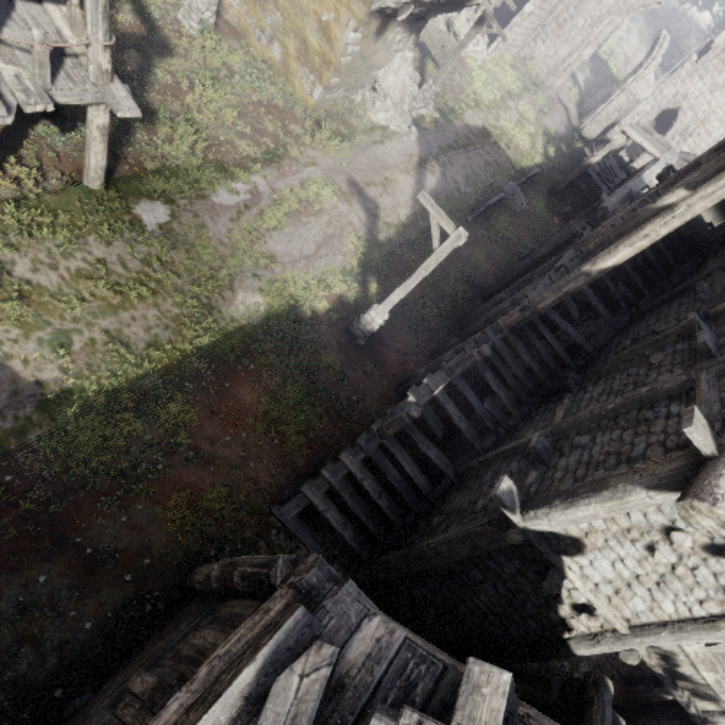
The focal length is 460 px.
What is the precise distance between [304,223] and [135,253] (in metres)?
5.56

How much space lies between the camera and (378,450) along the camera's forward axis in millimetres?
10777

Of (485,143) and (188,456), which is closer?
(188,456)

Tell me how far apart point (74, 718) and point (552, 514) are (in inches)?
284

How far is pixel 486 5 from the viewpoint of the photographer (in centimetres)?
1565

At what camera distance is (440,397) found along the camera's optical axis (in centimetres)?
1097

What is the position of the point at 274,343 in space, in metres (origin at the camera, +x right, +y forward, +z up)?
(-2.33, 12.82, 0.45)

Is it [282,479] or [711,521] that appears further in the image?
[282,479]

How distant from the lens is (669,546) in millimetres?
6008

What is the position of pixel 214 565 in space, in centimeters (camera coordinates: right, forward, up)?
(-241, 762, -336)

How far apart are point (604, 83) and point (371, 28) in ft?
117

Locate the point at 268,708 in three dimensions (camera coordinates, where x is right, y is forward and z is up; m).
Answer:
(-0.78, 3.72, -2.89)

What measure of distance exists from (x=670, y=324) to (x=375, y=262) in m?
9.54

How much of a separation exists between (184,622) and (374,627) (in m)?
3.66

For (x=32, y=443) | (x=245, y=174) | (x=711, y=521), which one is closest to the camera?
(x=711, y=521)

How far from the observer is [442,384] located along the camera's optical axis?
11090 millimetres

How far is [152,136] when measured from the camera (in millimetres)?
14451

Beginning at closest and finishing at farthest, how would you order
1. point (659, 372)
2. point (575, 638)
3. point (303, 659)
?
point (303, 659) → point (575, 638) → point (659, 372)

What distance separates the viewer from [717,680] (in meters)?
6.54

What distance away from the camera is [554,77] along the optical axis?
34070mm

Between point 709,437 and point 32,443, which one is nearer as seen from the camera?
point 709,437

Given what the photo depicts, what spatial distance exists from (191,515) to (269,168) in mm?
11372

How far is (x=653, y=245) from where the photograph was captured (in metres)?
12.8
